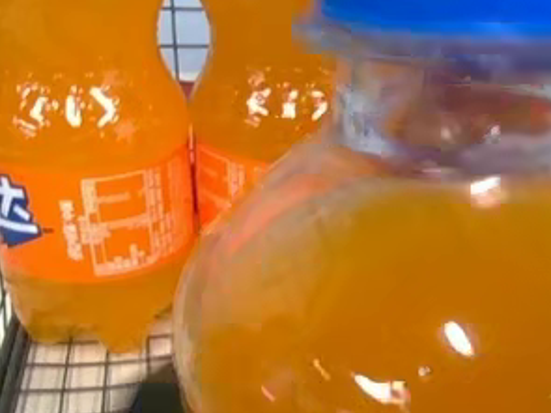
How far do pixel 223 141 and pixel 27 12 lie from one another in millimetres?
64

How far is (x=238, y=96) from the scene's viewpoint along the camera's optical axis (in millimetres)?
236

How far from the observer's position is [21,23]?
21.8 cm

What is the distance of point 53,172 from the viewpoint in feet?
0.75

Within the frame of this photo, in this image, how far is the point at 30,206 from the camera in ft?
0.77

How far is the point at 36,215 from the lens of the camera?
23.4cm

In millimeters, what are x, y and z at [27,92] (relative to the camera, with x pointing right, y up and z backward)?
(-70, 32, -226)

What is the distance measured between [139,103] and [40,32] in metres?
0.03

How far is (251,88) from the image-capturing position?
234 millimetres

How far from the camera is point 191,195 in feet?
0.84

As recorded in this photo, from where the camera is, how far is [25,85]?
226 millimetres

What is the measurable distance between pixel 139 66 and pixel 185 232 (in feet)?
0.18

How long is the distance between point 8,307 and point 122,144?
0.283 ft

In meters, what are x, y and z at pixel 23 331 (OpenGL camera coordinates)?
(-0.087, -0.044, -0.268)

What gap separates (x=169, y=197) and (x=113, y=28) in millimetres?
53

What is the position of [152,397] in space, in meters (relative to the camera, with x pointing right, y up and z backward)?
(-0.013, -0.021, -0.080)

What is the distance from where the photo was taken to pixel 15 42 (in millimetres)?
221
